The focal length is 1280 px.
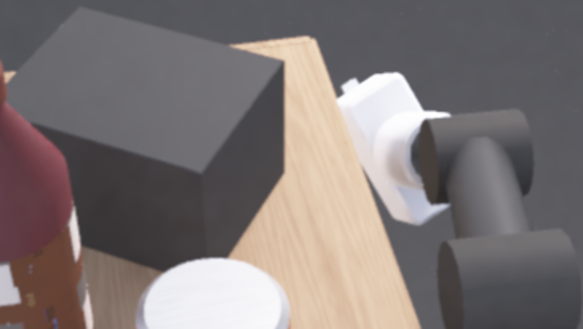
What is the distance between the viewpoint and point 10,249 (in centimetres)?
56.2

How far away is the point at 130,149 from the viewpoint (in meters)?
0.672

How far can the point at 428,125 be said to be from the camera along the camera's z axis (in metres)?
0.855

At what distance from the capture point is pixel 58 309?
601mm

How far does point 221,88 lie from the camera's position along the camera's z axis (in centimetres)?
71.1

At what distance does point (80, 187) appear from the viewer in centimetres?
70.6

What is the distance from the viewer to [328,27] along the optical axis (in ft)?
9.499

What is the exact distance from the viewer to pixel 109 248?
2.392ft
